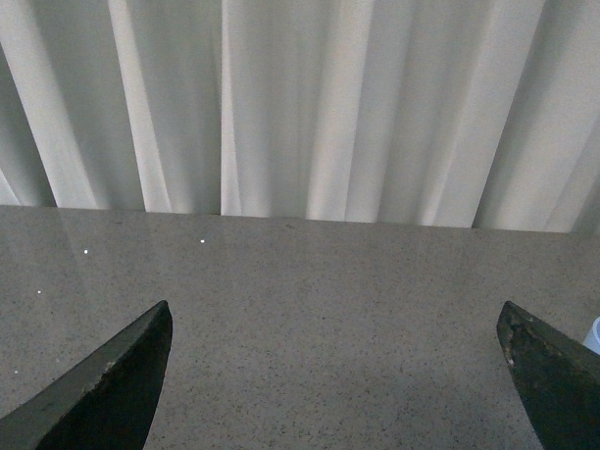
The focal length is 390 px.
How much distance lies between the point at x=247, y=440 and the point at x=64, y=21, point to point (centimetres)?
Roughly 57.6 cm.

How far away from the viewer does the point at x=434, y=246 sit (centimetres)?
Roughly 62.9 cm.

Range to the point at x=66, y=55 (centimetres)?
Roughly 54.9 cm.

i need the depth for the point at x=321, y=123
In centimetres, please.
Roughly 60.0 cm.

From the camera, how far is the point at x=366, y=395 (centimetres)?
Roughly 38.4 cm.

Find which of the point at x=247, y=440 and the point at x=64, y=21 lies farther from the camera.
The point at x=64, y=21.

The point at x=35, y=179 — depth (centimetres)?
Roughly 67.3 cm.

